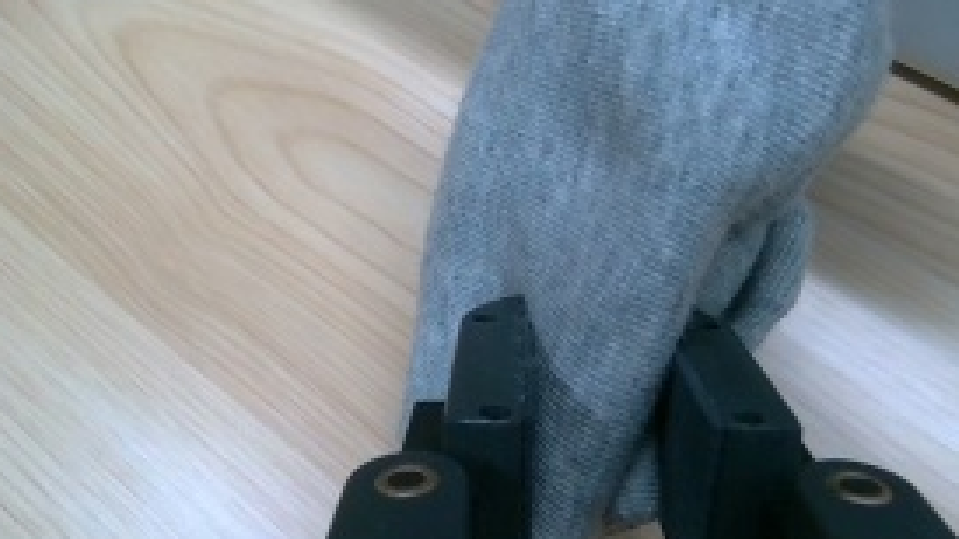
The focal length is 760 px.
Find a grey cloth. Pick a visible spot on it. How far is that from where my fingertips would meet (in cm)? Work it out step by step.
Where the fingertips would meet: pixel (587, 383), depth ≈ 11.2 cm
Grey cloth: pixel (684, 61), depth ≈ 7.3 cm
Ahead = object depth − fingertip depth = 7.3 − 11.2 = -3.9 cm
Right of the fingertips ≈ 0.6 cm
Down from the fingertips ≈ -3.3 cm
Total distance = √(ahead² + right² + down²) = √((-3.9)² + 0.6² + (-3.3)²) = 5.1 cm
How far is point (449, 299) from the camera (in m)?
0.098
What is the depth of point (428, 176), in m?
0.148
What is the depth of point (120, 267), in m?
0.150
